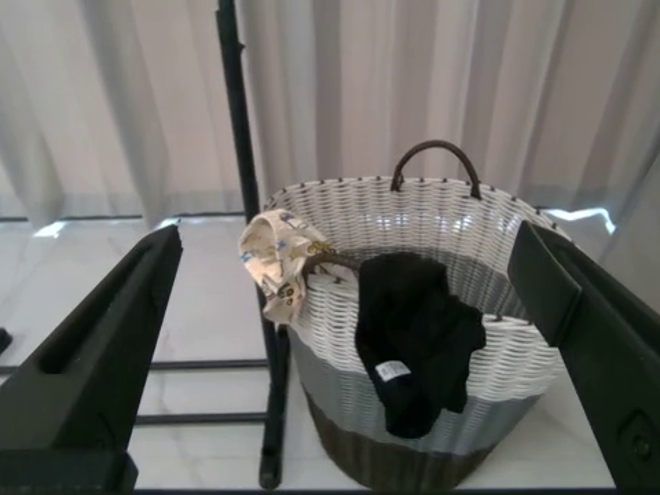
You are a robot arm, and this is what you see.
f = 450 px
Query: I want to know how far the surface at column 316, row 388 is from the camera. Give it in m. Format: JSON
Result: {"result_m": 0.711}
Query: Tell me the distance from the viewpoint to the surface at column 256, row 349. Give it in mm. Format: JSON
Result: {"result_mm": 1070}
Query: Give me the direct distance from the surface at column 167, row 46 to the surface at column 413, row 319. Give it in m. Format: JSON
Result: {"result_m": 1.172}
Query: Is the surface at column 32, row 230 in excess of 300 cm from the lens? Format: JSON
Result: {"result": false}
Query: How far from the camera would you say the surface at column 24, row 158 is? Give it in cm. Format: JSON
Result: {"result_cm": 142.9}
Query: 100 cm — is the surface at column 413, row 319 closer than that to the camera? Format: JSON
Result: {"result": true}
